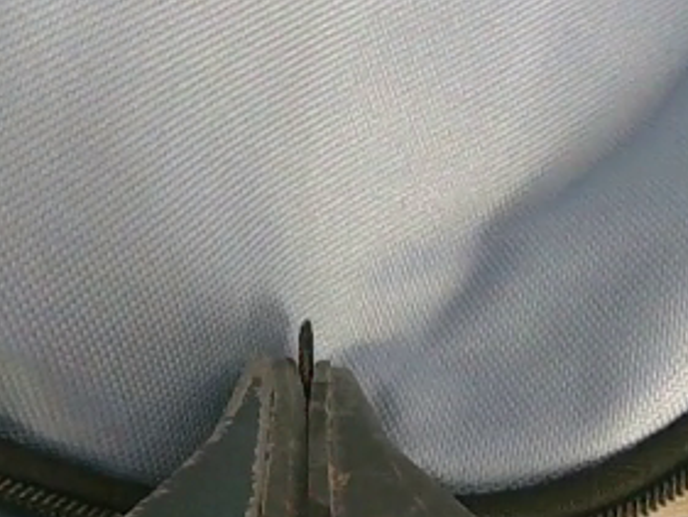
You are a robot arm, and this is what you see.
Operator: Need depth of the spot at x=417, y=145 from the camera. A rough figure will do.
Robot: About 16 cm
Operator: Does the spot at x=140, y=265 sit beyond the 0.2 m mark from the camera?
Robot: Nope
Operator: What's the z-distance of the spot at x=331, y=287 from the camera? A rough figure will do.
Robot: About 16 cm
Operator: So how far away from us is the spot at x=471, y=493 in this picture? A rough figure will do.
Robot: About 15 cm
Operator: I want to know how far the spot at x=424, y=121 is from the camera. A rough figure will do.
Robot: About 16 cm
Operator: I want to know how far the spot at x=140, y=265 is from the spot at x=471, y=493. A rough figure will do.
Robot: About 6 cm
